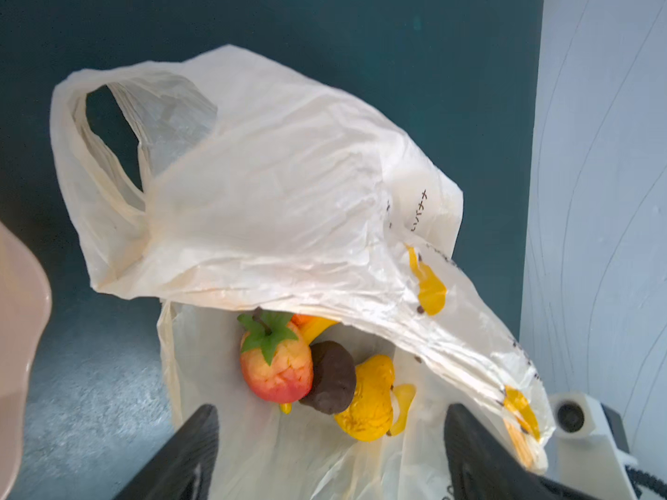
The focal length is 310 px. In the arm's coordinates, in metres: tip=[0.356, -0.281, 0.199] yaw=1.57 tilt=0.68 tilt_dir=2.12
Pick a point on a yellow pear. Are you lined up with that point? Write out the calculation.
Yellow pear: at (366, 399)
Where the gripper would land if lowered vertically: (190, 295)
Gap right in the image ≈ 0.132 m
Gap up in the image ≈ -0.098 m
Image right, in the arm's axes = (cos(yaw), sin(yaw)) = (cos(1.57), sin(1.57)) = (0.001, 1.000)
Image up, in the arm's axes = (-sin(yaw), cos(yaw)) = (-1.000, 0.001)
Move = gap right · image right + gap up · image up = 0.132 · (0.001, 1.000) + (-0.098) · (-1.000, 0.001) = (0.098, 0.132) m
Target = tip + move = (0.356, -0.281) + (0.098, 0.132) = (0.454, -0.149) m
Length of the move = √(0.098² + 0.132²) = 0.164 m
Lined up (within 0.02 m)? 0.164 ≥ 0.02, so no
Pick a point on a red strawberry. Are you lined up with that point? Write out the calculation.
Red strawberry: at (277, 365)
Where the gripper would land if lowered vertically: (190, 295)
Gap right in the image ≈ 0.051 m
Gap up in the image ≈ -0.051 m
Image right, in the arm's axes = (cos(yaw), sin(yaw)) = (cos(1.57), sin(1.57)) = (0.001, 1.000)
Image up, in the arm's axes = (-sin(yaw), cos(yaw)) = (-1.000, 0.001)
Move = gap right · image right + gap up · image up = 0.051 · (0.001, 1.000) + (-0.051) · (-1.000, 0.001) = (0.051, 0.051) m
Target = tip + move = (0.356, -0.281) + (0.051, 0.051) = (0.407, -0.230) m
Length of the move = √(0.051² + 0.051²) = 0.072 m
Lined up (within 0.02 m)? 0.072 ≥ 0.02, so no
